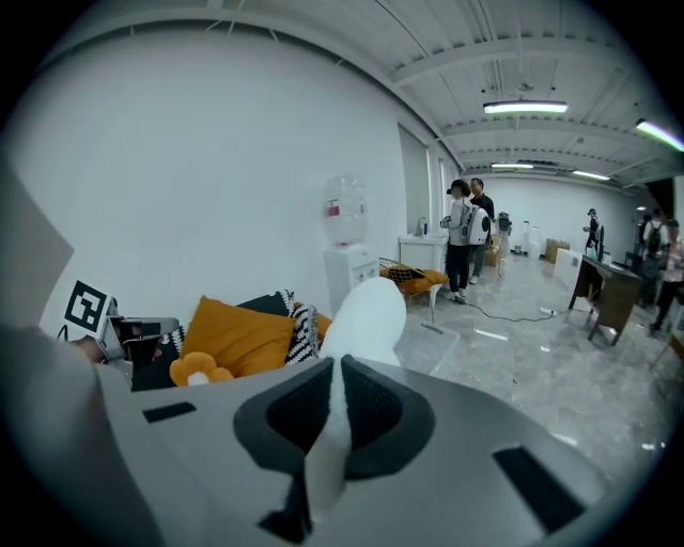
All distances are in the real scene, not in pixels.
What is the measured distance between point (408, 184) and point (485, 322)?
6.791 ft

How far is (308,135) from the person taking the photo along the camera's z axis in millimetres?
871

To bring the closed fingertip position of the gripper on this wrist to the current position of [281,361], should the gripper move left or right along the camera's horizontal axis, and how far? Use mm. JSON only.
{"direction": "left", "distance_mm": 265}

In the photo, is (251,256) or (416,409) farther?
(251,256)

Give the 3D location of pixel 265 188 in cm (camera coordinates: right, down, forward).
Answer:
(-43.7, -51.8, 80.5)

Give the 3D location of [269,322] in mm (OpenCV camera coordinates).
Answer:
(-351, 215, 735)

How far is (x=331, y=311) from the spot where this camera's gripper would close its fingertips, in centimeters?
122.7

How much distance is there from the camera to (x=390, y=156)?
1450 mm

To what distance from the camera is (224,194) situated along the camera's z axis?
2.213 ft

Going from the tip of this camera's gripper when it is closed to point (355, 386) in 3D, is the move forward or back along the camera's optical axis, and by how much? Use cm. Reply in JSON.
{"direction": "back", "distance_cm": 1.9}

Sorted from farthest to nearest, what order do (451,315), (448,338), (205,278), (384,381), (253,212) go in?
(451,315), (448,338), (253,212), (205,278), (384,381)

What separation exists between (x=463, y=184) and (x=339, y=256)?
1802 mm

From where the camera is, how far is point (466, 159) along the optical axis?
299.3 cm

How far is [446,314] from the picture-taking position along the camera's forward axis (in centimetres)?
155.6

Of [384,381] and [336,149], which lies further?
[336,149]

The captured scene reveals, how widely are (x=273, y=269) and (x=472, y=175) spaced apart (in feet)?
19.30

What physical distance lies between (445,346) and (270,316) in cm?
104.8

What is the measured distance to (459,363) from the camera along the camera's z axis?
0.96 m

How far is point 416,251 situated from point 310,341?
151.1 centimetres

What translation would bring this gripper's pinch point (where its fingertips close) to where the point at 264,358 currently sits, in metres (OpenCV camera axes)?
(-0.324, 0.292, 0.505)

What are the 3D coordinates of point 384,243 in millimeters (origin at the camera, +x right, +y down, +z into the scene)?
(444, -368, 1618)

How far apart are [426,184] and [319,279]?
281.8 cm

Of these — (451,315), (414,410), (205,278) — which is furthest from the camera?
(451,315)

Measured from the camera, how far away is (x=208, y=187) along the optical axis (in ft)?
2.00

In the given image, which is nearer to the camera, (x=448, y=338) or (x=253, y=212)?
(x=253, y=212)

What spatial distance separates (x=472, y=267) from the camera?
2.75m

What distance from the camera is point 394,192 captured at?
160.1cm
